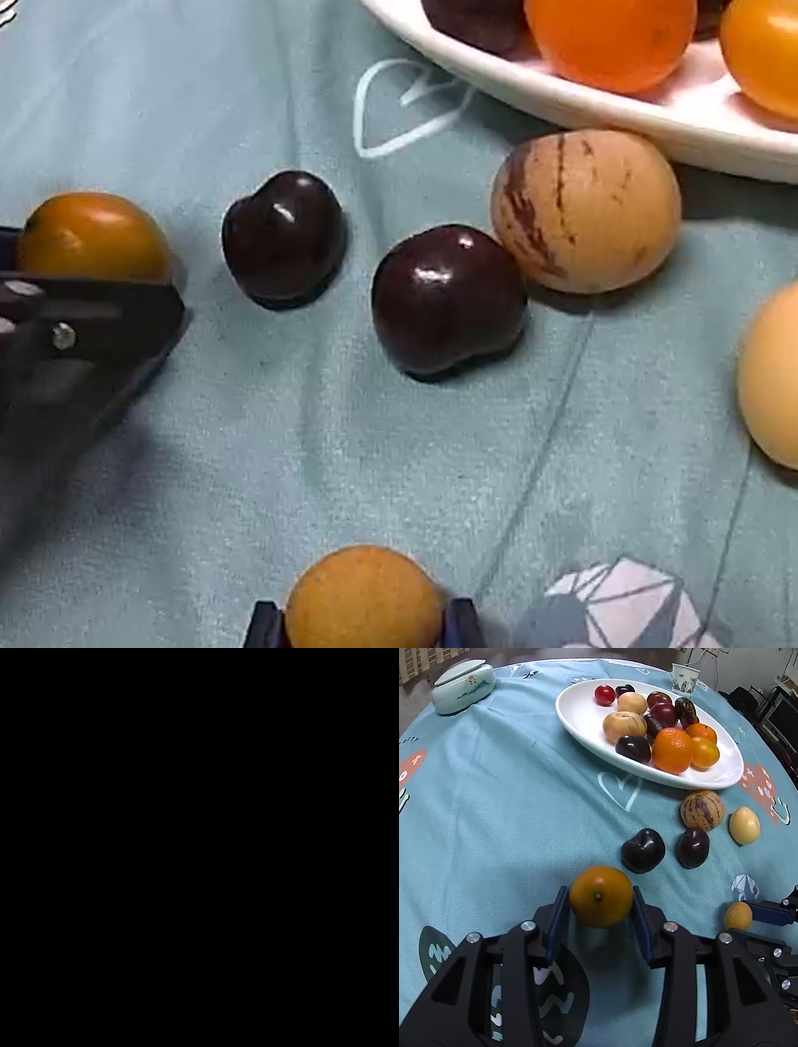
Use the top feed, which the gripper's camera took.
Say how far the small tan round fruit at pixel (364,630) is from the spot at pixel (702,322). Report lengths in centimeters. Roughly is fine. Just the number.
10
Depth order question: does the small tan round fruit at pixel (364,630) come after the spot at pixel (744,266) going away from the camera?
No
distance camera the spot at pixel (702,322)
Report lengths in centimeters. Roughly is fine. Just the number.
15
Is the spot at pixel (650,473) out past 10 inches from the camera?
No
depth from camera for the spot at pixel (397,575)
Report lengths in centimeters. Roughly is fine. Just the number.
11
